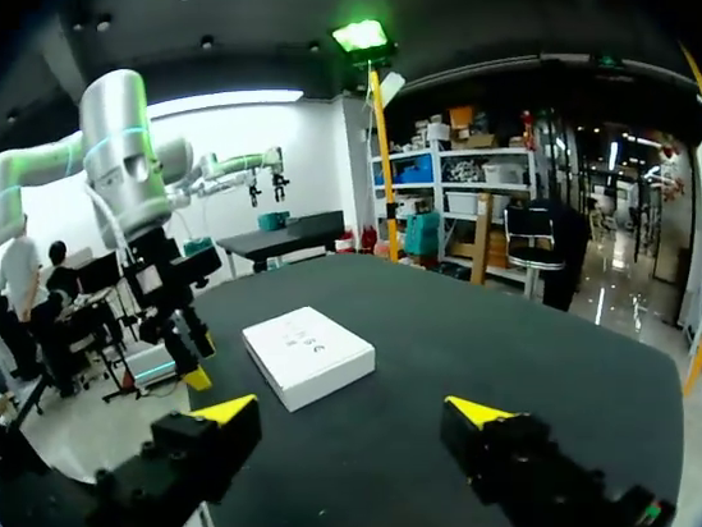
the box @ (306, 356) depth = 0.36 meters
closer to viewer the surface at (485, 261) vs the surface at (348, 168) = the surface at (485, 261)
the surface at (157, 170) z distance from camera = 0.24 meters
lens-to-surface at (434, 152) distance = 2.78 meters
